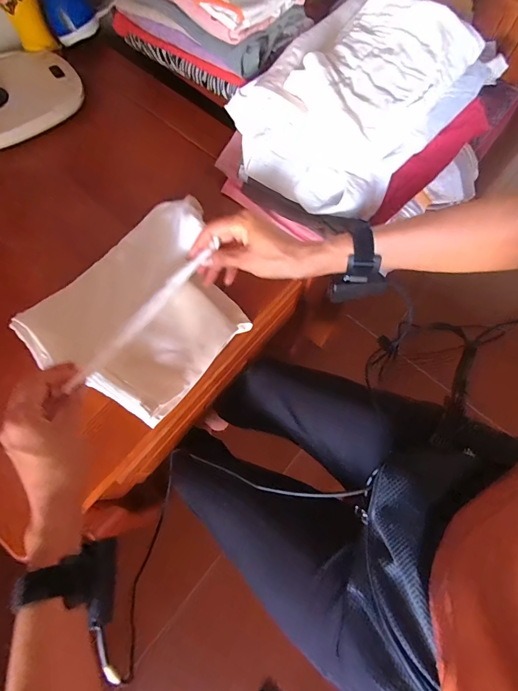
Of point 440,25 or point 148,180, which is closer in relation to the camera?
point 440,25

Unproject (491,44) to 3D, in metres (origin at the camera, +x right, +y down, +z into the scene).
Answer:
(0.545, -0.704, 0.881)

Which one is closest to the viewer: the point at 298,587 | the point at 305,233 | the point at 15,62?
the point at 298,587

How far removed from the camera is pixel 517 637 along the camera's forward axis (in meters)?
0.19

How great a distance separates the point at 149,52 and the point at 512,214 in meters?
0.61

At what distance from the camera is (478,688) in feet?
0.66

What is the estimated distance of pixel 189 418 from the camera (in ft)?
1.88

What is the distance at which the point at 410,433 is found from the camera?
50.6 centimetres

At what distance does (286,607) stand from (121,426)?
0.31 m

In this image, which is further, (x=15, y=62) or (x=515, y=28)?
(x=515, y=28)

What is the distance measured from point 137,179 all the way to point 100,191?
5.9 centimetres

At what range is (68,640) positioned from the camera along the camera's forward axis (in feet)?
0.91

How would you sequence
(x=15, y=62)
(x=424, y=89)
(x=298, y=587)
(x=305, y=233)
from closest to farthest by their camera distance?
(x=424, y=89) → (x=298, y=587) → (x=305, y=233) → (x=15, y=62)

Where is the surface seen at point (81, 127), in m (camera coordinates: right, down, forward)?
(-0.290, -0.357, 0.628)

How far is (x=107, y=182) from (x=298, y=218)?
12.16 inches

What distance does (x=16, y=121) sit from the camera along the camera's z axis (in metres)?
0.61

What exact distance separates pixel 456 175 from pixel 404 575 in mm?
742

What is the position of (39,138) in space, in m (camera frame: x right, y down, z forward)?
(-0.351, -0.332, 0.614)

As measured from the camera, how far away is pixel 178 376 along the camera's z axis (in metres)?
0.48

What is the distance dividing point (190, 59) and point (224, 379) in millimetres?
491

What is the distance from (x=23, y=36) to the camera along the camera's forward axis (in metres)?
0.64

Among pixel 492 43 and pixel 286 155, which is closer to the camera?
pixel 286 155

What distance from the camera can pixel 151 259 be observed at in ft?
1.70
